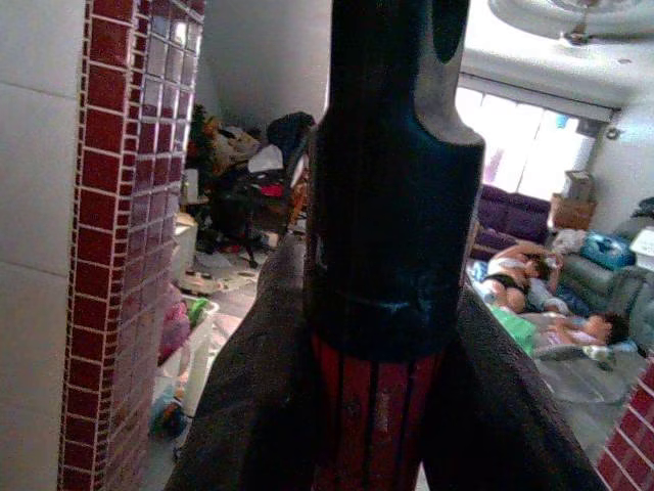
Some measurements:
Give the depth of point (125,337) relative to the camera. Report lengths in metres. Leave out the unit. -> 0.605
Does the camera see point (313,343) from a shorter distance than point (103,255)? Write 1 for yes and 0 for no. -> 1
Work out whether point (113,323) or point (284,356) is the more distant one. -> point (113,323)
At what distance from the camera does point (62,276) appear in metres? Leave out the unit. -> 0.559
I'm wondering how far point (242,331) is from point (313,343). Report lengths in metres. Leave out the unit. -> 0.012
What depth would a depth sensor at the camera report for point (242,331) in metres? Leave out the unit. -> 0.067
